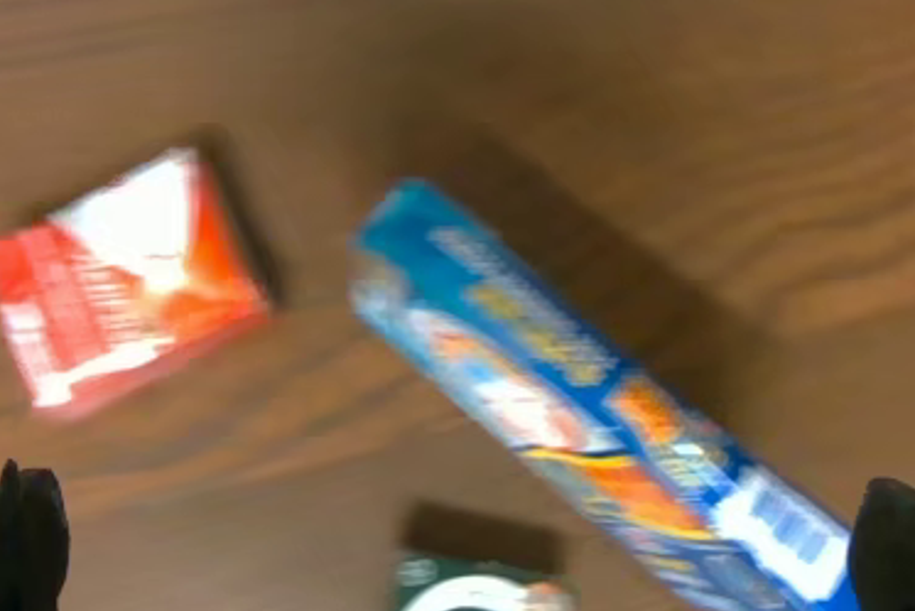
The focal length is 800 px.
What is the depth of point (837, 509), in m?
0.311
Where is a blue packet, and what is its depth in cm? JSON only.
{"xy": [717, 523], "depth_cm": 20.9}
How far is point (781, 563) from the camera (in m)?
0.205
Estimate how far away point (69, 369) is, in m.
0.274
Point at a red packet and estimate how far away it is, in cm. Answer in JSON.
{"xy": [123, 283], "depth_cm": 28.1}
